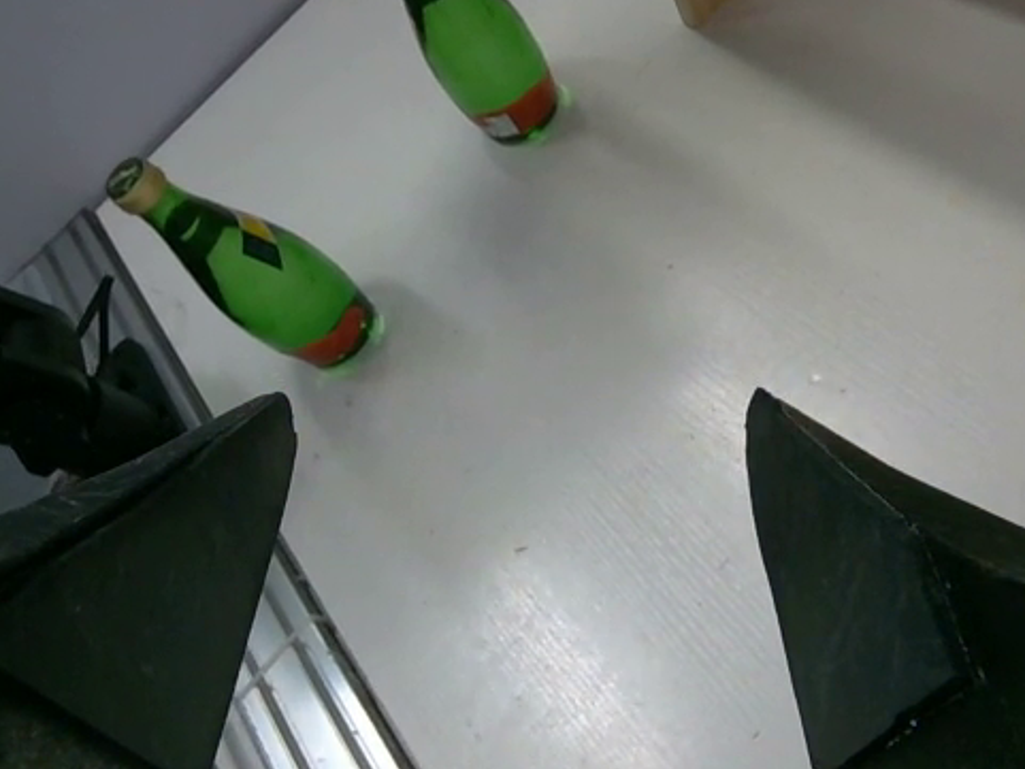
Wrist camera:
Query: What's the biggest dimension of the green bottle at (269, 280), in cm? Just the number.
Result: 18.4
Query: How far should the jaws open to grab the green bottle at (269, 280), in cm? Just the number.
Result: 5.4
